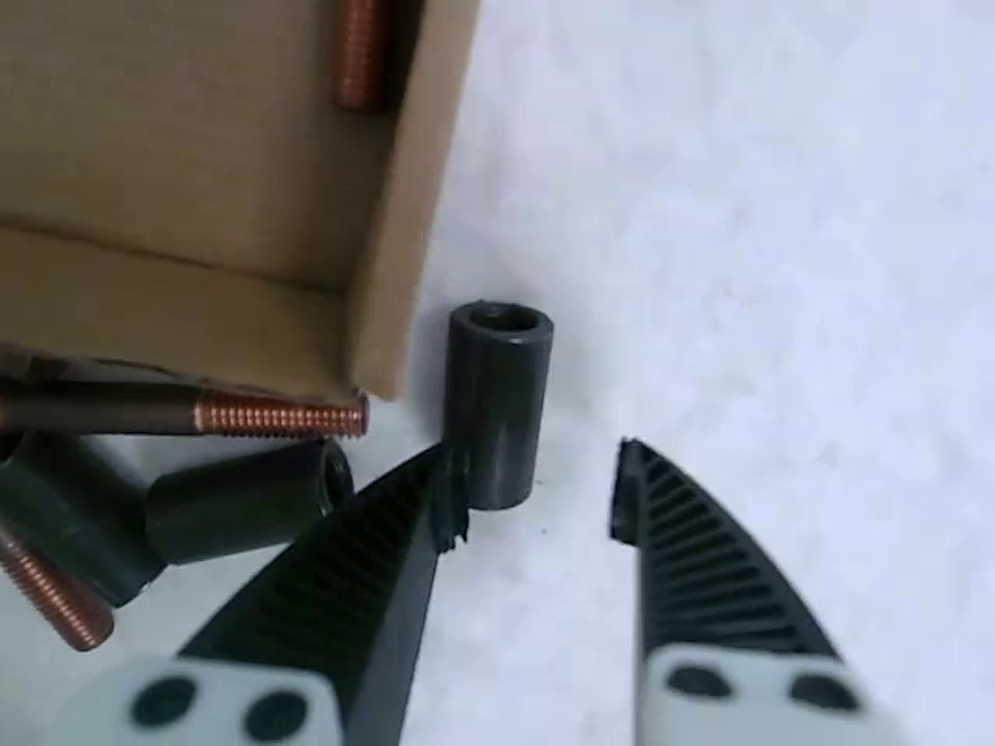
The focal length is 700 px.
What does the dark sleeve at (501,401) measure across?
1.7 cm

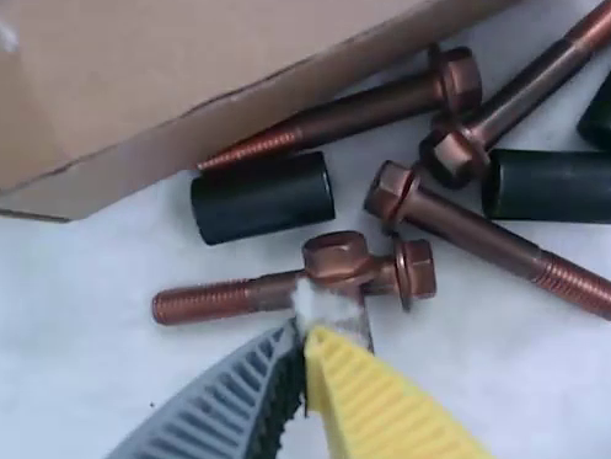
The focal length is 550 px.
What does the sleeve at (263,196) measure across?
2.1 cm

